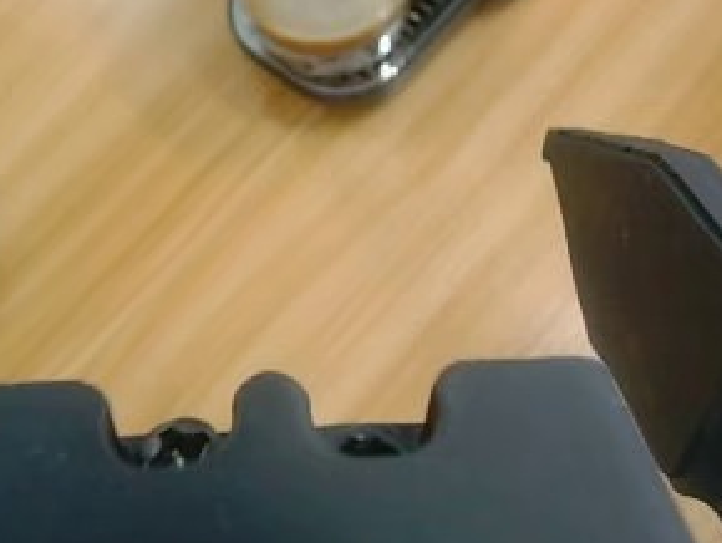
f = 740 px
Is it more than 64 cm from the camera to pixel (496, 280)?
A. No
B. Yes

A

